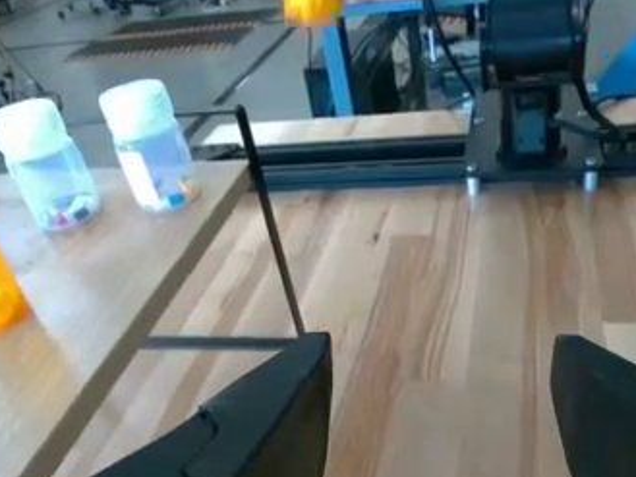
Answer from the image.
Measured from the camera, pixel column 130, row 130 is 0.321m away.
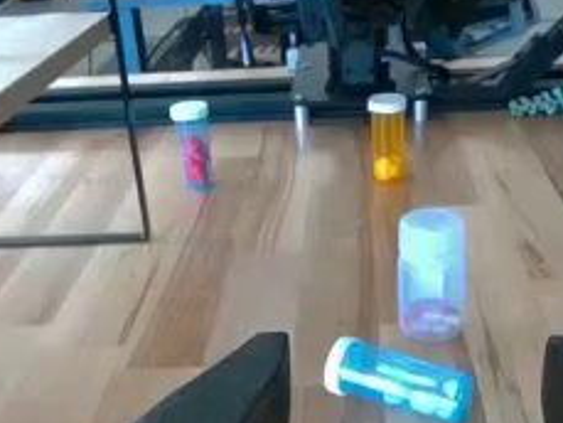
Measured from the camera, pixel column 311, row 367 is 0.388m away.
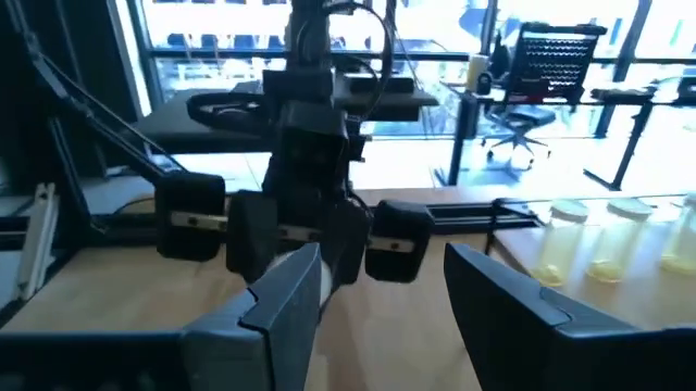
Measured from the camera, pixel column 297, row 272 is 0.082m away.
